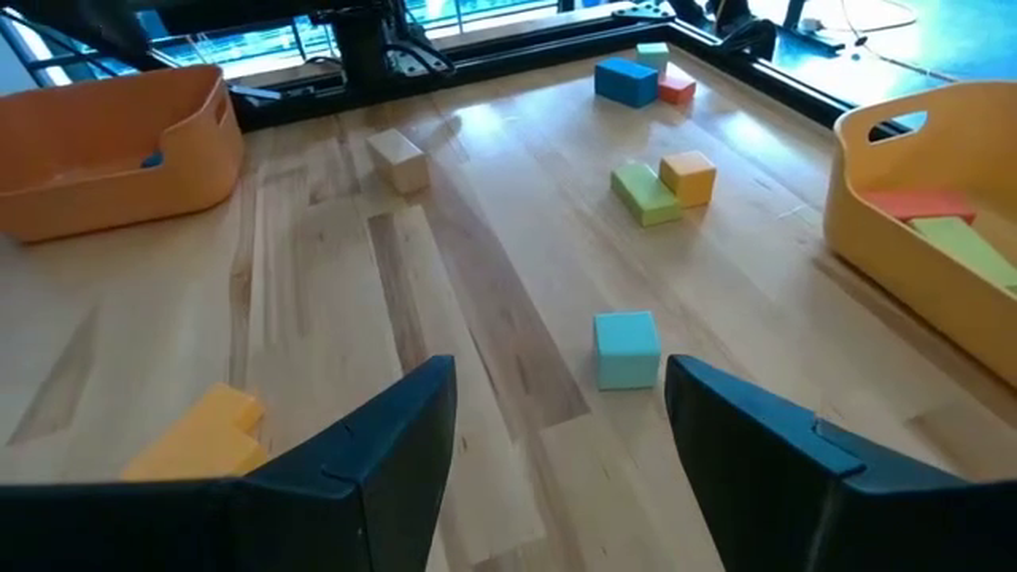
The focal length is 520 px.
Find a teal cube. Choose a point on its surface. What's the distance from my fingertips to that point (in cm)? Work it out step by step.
Where the fingertips would meet: at (568, 375), depth ≈ 10.9 cm
Teal cube: at (626, 339), depth ≈ 25.9 cm
Forward = object depth - fingertip depth = 25.9 - 10.9 = 15.0 cm
Right of the fingertips ≈ 4.4 cm
Down from the fingertips ≈ 0.7 cm
Distance = sqrt(forward^2 + right^2 + down^2) = sqrt(15.0^2 + 4.4^2 + 0.7^2) = 15.6 cm
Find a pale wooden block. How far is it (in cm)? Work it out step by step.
Location: (398, 156)
Opposite edges: (383, 177), (414, 146)
Size in pixels = sqrt((414 - 383)^2 + (177 - 146)^2) = 44 px
Physical size ≈ 3.5 cm
Depth = focal length * physical size / size in pixels = 520 * 3.5 / 44 = 41.4 cm
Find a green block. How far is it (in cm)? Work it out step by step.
Location: (647, 197)
Opposite edges: (628, 209), (659, 182)
Size in pixels = sqrt((659 - 628)^2 + (209 - 182)^2) = 41 px
Physical size ≈ 3.2 cm
Depth = focal length * physical size / size in pixels = 520 * 3.2 / 41 = 40.6 cm
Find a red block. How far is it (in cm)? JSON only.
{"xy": [909, 205], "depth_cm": 31.9}
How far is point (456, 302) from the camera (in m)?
0.329
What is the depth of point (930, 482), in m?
0.057
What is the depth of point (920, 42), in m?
2.510
